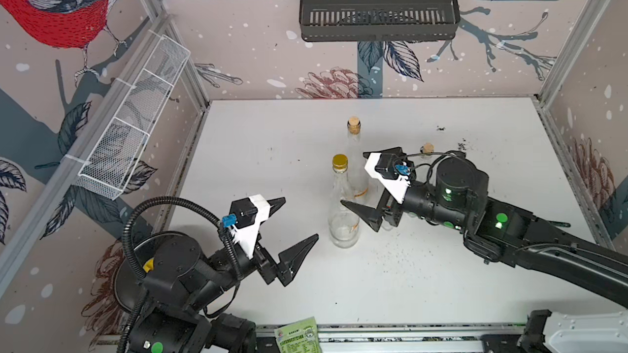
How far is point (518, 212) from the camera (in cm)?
52.7
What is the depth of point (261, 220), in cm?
51.0
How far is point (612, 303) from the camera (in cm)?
46.4
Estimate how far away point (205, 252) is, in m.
0.465
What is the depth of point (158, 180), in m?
1.022
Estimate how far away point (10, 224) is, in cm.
59.3
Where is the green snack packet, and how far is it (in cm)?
(300, 346), 74.8 cm
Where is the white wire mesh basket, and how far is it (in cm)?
(105, 174), 72.8 cm
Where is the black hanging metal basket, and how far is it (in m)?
(326, 15), 0.952 m
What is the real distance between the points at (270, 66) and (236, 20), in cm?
18.4
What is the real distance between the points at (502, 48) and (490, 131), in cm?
26.5
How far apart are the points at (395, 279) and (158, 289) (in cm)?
56.1
